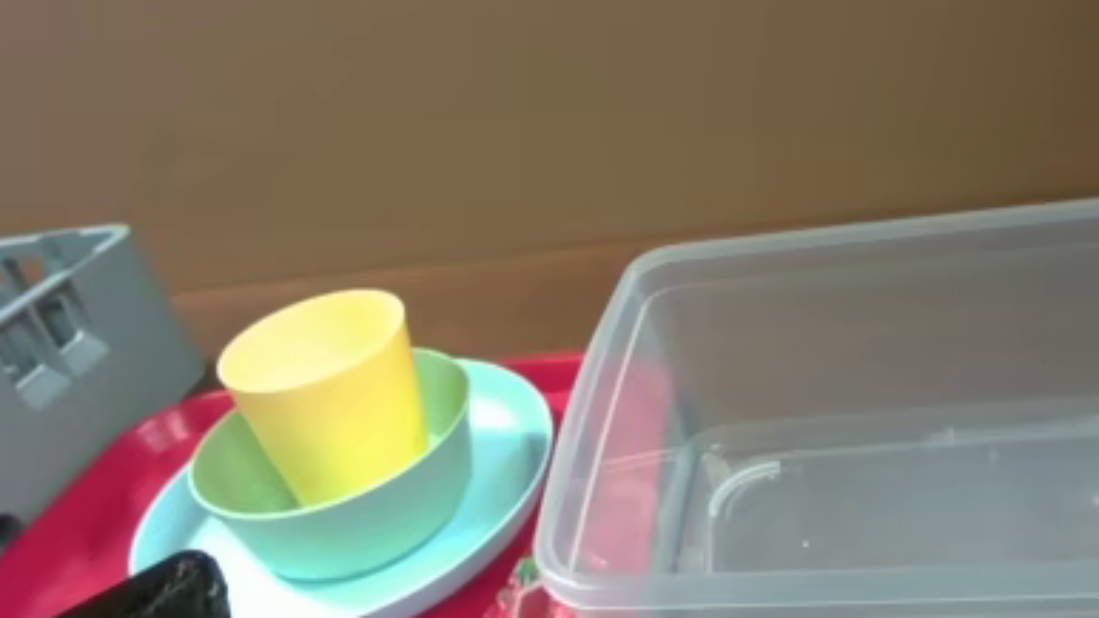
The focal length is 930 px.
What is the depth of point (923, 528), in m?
0.342
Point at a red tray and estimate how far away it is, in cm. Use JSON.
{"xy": [58, 565], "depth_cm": 39.7}
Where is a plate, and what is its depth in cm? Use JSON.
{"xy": [323, 616], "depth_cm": 34.8}
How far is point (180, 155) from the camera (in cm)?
64.4
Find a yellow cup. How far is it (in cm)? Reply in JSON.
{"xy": [317, 371], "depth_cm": 37.8}
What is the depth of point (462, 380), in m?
0.394
